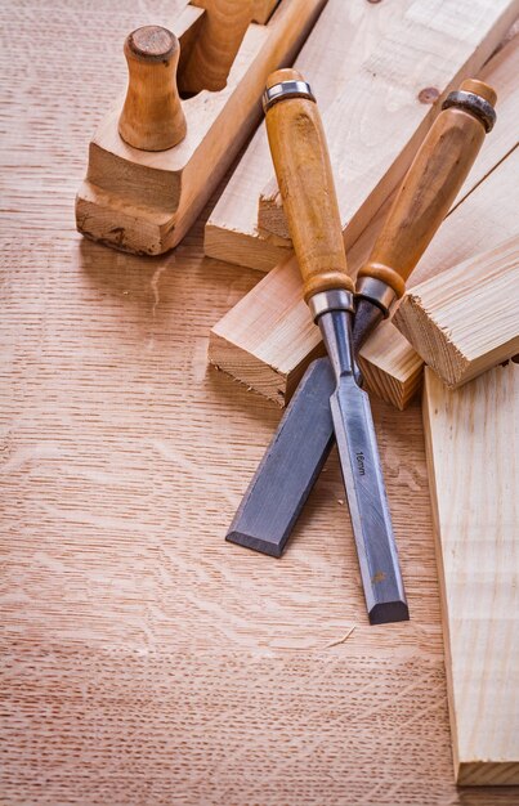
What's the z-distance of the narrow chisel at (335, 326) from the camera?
About 80.7 centimeters

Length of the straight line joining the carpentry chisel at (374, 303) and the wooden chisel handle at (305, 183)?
About 6.2 centimeters

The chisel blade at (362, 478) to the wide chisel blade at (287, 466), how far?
About 3.5 centimeters

